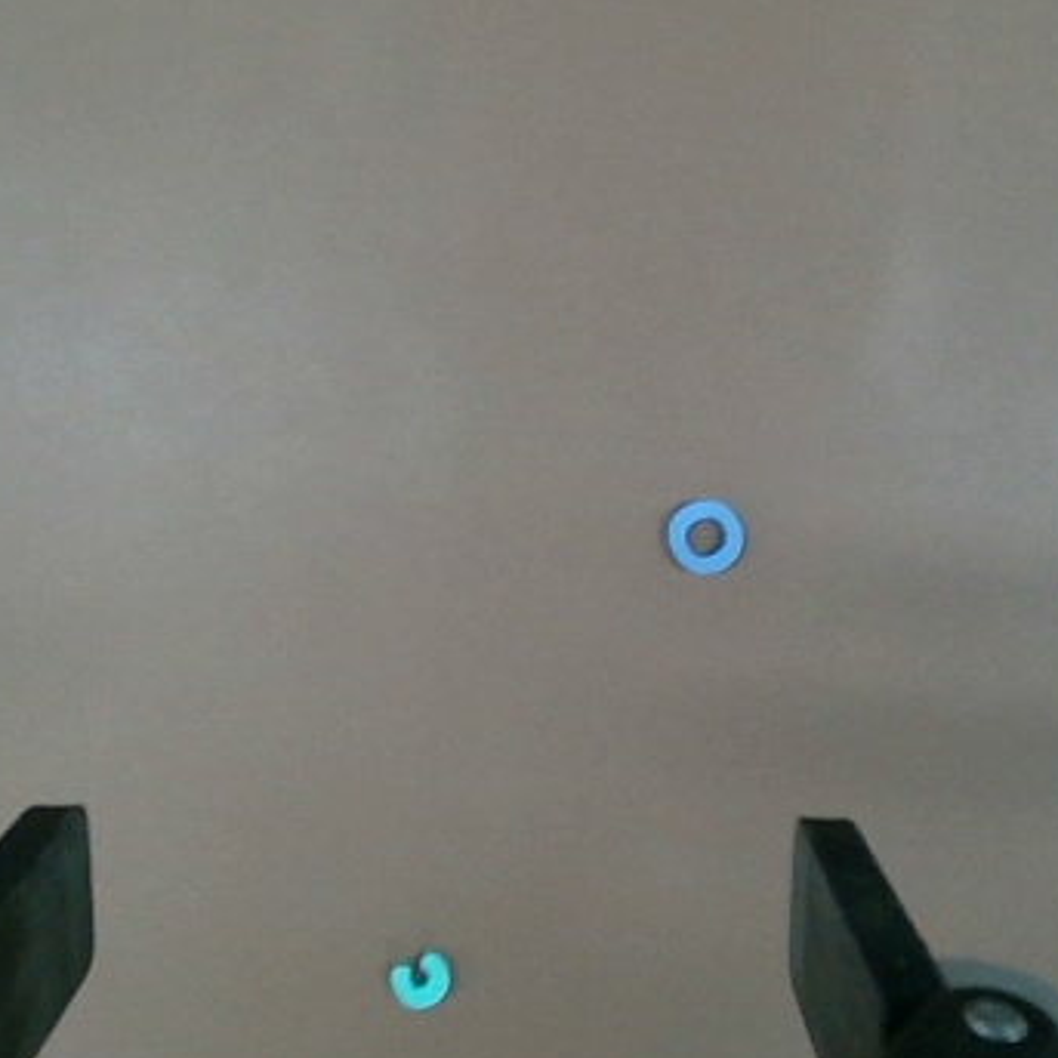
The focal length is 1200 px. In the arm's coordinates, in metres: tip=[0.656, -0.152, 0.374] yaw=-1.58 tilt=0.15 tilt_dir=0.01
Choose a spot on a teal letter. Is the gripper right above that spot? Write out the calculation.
Teal letter: pixel (421, 979)
Going straight down, the gripper lands at: (502, 616)
Gap right in the image ≈ -0.040 m
Gap up in the image ≈ -0.161 m
Image right, in the arm's axes = (cos(yaw), sin(yaw)) = (cos(-1.58), sin(-1.58)) = (-0.009, -1.000)
Image up, in the arm's axes = (-sin(yaw), cos(yaw)) = (1.000, -0.009)
Move = gap right × image right + gap up × image up = -0.040 × (-0.009, -1.000) + (-0.161) × (1.000, -0.009) = (-0.161, 0.041) m
New position = tip + move = (0.656, -0.152) + (-0.161, 0.041) = (0.495, -0.111) m
Length of the move = √((-0.161)² + 0.041²) = 0.166 m
Lined up (within 0.02 m)? 0.166 ≥ 0.02, so no
